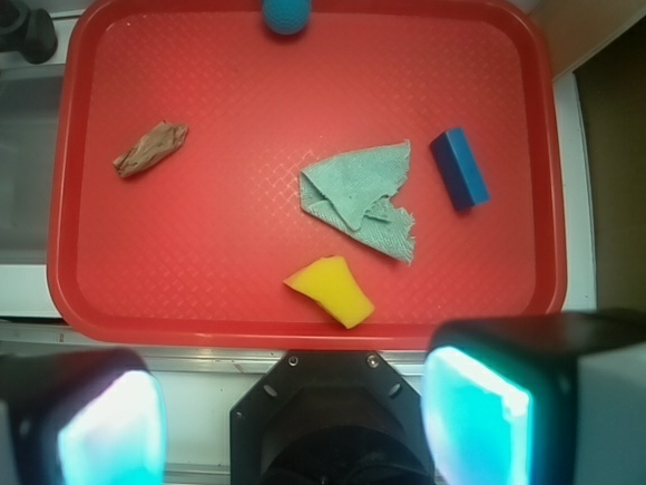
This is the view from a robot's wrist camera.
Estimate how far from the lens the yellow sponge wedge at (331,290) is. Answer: About 258 mm
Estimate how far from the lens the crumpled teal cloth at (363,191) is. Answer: About 282 mm
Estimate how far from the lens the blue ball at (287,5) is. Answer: About 276 mm
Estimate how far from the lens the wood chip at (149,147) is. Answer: About 268 mm
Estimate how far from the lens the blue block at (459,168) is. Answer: About 281 mm
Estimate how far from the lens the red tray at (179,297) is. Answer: About 276 mm
